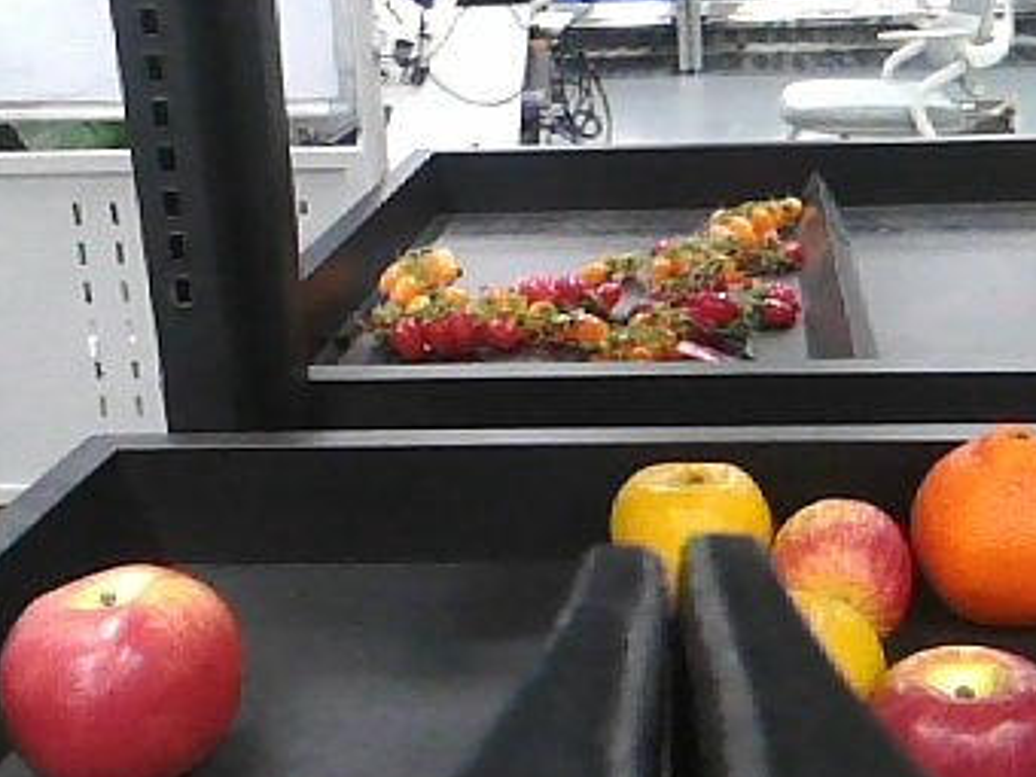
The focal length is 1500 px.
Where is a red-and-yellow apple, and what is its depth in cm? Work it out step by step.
Location: (836, 543)
Edges: (783, 521), (913, 588)
Size in the image = √((913 - 783)² + (588 - 521)²) = 146 px
Real size ≈ 6.8 cm
Depth = focal length × real size / size in the image = 1500 × 6.8 / 146 = 69.9 cm
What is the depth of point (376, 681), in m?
0.706
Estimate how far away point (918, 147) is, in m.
1.601
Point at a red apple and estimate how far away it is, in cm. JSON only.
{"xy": [117, 662], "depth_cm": 59.0}
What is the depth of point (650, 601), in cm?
10.3
